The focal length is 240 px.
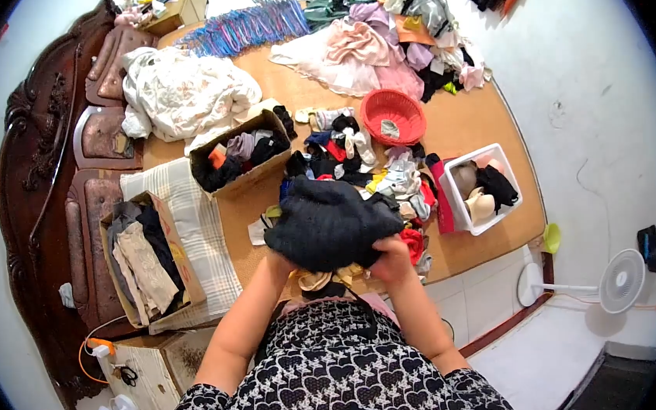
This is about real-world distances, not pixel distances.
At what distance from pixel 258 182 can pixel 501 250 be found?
114.6 cm

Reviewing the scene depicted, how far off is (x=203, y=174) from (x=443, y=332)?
786 millimetres

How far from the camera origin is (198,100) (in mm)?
849

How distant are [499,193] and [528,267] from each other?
4.271 ft

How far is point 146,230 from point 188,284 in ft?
0.749

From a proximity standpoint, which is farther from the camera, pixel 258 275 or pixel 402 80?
pixel 402 80

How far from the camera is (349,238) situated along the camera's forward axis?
317 mm

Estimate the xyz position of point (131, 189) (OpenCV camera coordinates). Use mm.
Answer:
(-819, -70, 753)

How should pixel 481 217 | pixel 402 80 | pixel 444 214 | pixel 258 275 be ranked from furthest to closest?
pixel 402 80
pixel 444 214
pixel 481 217
pixel 258 275

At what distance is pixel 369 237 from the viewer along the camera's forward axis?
328mm

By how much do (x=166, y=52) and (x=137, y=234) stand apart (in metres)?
0.949

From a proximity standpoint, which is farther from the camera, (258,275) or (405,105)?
(405,105)

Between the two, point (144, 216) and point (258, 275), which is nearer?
point (258, 275)

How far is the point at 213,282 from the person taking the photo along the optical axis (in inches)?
30.35

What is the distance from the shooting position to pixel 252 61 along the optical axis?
101.8cm

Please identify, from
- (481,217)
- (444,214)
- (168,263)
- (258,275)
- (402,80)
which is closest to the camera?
(258,275)

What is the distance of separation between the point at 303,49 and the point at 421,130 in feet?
2.357

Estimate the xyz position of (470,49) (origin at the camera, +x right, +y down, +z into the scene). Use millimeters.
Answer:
(903, -987, 1072)

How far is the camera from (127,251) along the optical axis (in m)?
0.547

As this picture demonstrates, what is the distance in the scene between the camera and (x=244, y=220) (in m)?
0.860

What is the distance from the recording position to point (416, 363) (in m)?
0.219

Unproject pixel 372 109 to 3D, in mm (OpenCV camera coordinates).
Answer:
(199, -429, 1000)

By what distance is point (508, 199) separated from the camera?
2.455 feet
